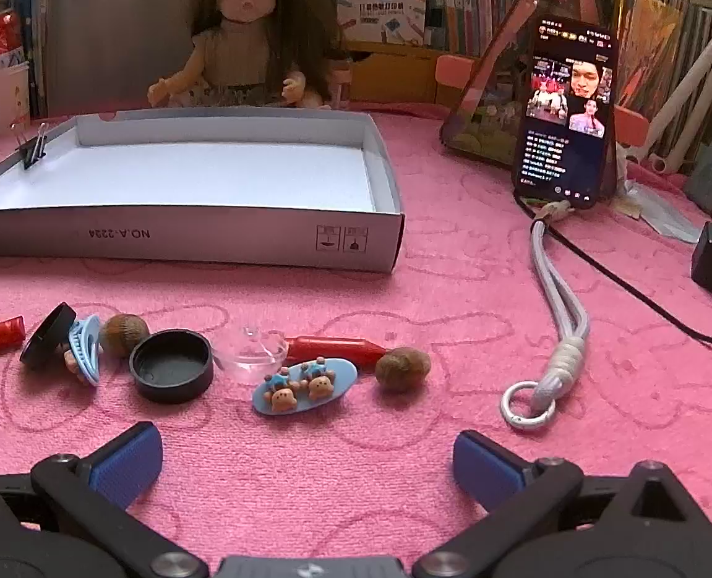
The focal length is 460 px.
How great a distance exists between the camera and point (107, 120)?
39.6 cm

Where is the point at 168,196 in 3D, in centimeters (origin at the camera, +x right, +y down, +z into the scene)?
(-13.2, -6.8, 30.6)

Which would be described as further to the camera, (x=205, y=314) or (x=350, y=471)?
(x=205, y=314)

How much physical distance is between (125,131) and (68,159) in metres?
0.066

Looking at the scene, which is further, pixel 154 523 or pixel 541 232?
pixel 541 232

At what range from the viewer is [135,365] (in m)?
0.164

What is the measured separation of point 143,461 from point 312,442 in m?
0.063

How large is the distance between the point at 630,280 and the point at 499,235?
0.102m

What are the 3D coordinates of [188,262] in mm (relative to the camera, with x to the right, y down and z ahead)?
(-92, -16, 242)

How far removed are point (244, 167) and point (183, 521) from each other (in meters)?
0.295

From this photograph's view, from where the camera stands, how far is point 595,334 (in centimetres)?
22.8

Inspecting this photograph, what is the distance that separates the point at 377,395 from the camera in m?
0.178

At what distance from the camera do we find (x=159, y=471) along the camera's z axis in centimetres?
13.3

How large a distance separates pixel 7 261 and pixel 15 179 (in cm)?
12.2

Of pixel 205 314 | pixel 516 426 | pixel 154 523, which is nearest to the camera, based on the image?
pixel 154 523

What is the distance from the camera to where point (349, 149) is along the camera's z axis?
417mm

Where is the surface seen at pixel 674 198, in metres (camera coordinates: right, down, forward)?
(0.412, -0.123, 0.482)

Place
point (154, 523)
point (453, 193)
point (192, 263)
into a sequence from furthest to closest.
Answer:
point (453, 193), point (192, 263), point (154, 523)

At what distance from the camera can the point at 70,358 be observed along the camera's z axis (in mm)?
155

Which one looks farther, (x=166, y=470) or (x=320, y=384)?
(x=320, y=384)

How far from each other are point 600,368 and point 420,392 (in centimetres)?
9.9

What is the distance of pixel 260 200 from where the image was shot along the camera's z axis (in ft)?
1.018

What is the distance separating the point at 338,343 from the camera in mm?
189
